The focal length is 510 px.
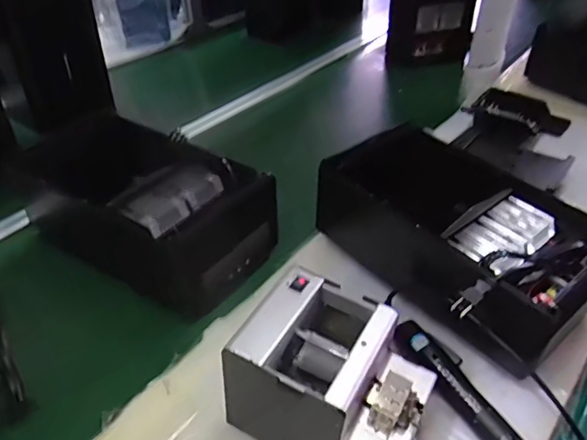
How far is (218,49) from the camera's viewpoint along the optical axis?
1.622 metres

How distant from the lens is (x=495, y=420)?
20.63 inches

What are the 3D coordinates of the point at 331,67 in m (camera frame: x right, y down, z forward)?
(0.128, -0.506, 1.695)

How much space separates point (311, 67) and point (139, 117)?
0.592 metres

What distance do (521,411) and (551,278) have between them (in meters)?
0.160

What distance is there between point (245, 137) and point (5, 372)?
4.829 ft

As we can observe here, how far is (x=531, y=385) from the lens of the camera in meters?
0.563

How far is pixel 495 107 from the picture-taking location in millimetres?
1055

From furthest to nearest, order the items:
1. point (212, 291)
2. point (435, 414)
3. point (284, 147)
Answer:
point (284, 147) → point (212, 291) → point (435, 414)

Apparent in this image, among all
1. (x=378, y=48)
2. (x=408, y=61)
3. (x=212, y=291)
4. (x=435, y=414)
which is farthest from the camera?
(x=378, y=48)

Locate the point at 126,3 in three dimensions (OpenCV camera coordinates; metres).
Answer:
(-0.444, -0.573, 1.378)

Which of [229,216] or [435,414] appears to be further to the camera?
[229,216]

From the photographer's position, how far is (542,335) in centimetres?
52.4

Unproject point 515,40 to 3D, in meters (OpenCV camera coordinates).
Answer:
(0.536, -0.433, 1.223)

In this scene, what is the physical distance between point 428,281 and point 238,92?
1.268 meters

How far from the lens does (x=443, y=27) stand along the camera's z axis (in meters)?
1.358

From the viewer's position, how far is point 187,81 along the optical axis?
5.487 feet

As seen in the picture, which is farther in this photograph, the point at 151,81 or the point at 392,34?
the point at 151,81

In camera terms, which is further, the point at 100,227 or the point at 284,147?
the point at 284,147

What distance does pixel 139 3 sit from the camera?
4.587ft

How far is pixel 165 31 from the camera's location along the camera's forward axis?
1472 mm

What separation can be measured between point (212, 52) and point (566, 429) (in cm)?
143.1

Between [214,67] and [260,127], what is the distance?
0.330 metres
